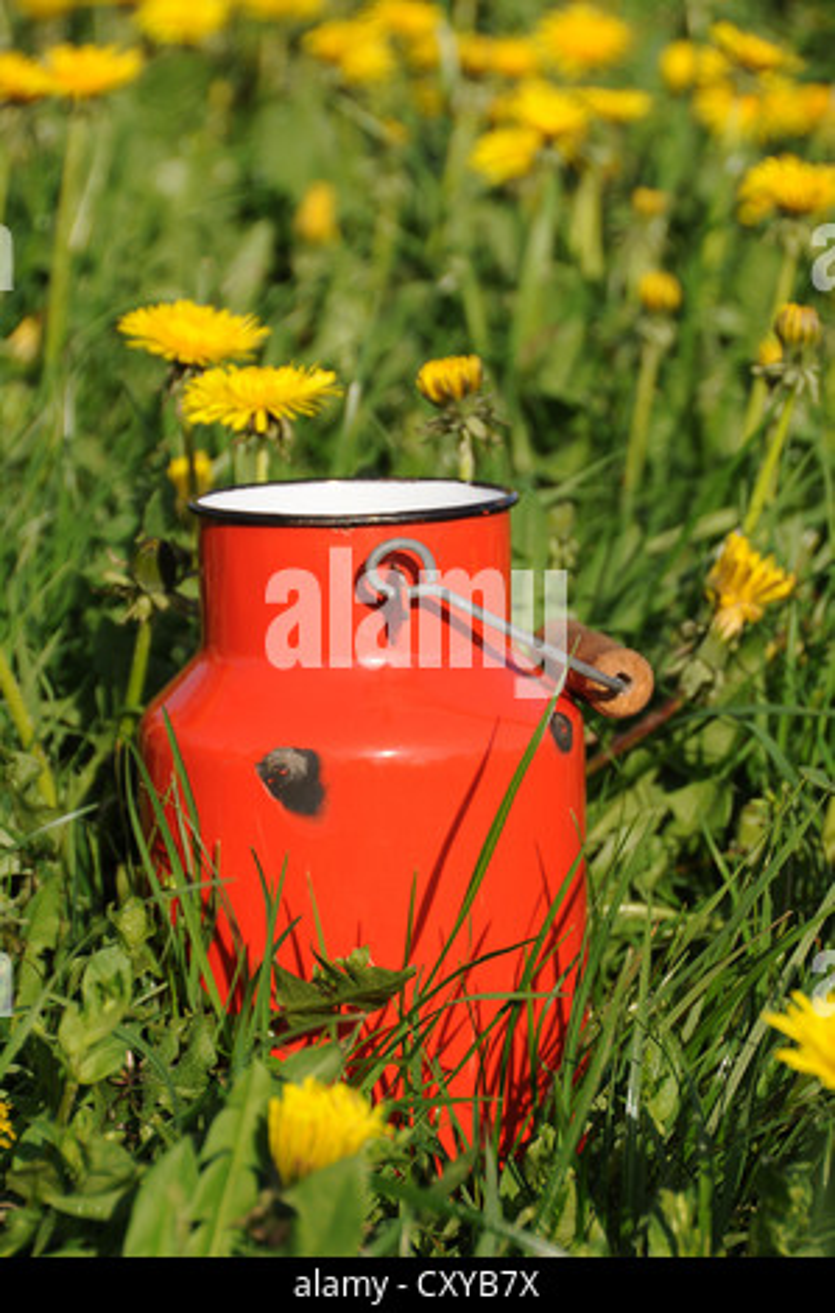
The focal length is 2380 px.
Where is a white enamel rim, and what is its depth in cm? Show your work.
Location: (353, 501)
Edges: (191, 504), (515, 498)
Apparent span = √((515 - 191)² + (504 - 498)²) = 324 px
True span ≈ 10.9 cm
Distance from the camera = focal length · true span / apparent span = 2380 · 10.9 / 324 = 80.1 cm
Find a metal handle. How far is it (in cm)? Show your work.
Location: (473, 610)
Edges: (372, 554), (626, 688)
Apparent span = √((626 - 372)² + (688 - 554)²) = 287 px
True span ≈ 8.8 cm
Distance from the camera = focal length · true span / apparent span = 2380 · 8.8 / 287 = 73.0 cm
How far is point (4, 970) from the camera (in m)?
0.745
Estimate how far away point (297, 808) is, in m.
0.721
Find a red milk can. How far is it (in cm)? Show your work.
Location: (386, 766)
Edges: (286, 487), (515, 1135)
Apparent span = √((515 - 286)² + (1135 - 487)²) = 687 px
True span ≈ 21.1 cm
Distance from the camera = focal length · true span / apparent span = 2380 · 21.1 / 687 = 73.1 cm
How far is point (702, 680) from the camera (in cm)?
85.1
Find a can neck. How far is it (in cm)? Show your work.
Location: (336, 590)
Edges: (202, 599), (509, 582)
Apparent span = √((509 - 202)² + (599 - 582)²) = 307 px
True span ≈ 9.5 cm
Distance from the camera = focal length · true span / apparent span = 2380 · 9.5 / 307 = 73.6 cm
